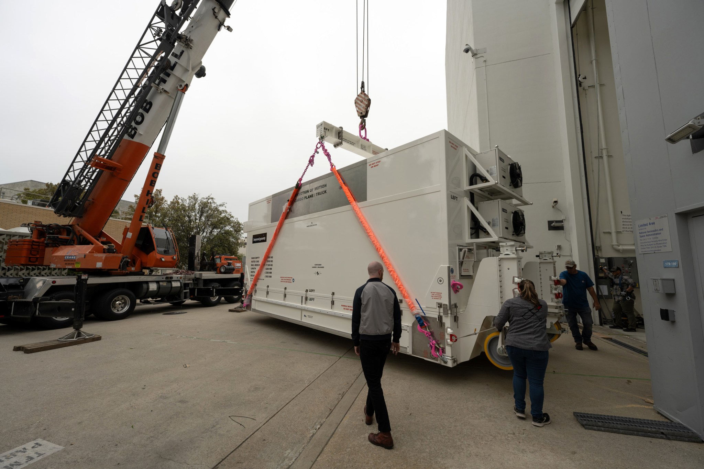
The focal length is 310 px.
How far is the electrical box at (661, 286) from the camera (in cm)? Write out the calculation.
Edges: (652, 286), (675, 286)
Real size ≈ 21.6 cm
Apparent size = 675 − 652 = 23 px
Depth = focal length × real size / apparent size = 310 × 21.6 / 23 = 291.1 cm
